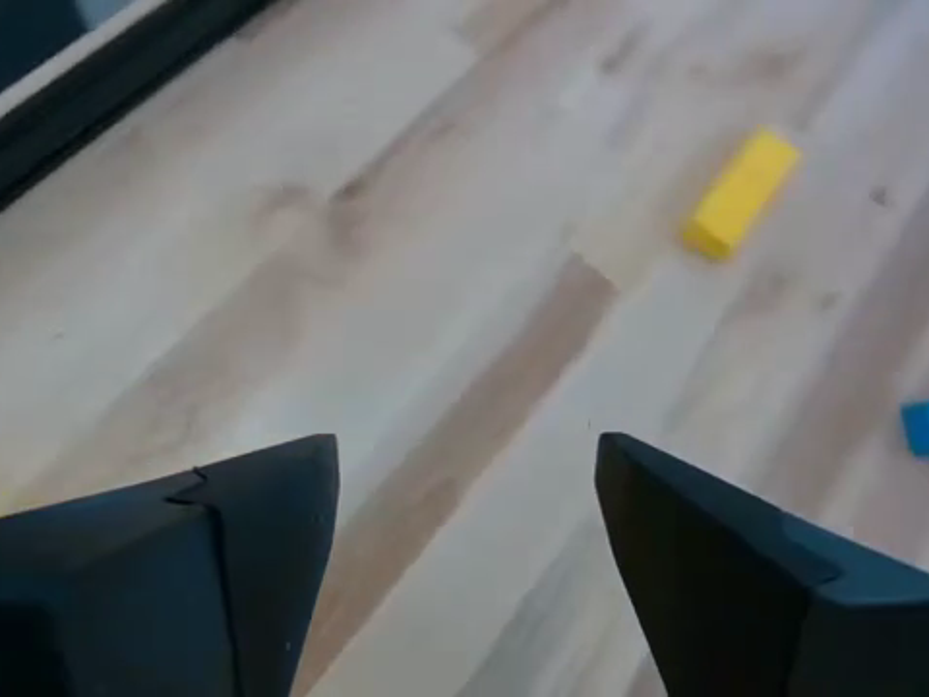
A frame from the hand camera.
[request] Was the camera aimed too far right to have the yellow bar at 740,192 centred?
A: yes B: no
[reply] B
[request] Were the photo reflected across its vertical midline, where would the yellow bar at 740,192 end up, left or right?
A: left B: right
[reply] A
